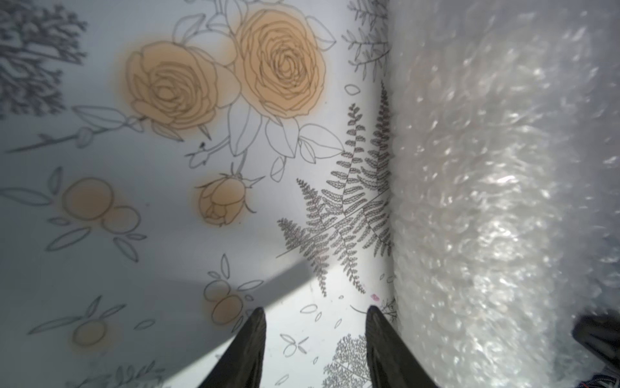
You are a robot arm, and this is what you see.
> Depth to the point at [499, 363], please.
Around 9.1 cm
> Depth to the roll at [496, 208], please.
Around 7.9 cm
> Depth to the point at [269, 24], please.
Around 8.5 cm
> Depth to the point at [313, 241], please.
Around 10.8 cm
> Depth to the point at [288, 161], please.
Around 9.7 cm
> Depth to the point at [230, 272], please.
Around 9.1 cm
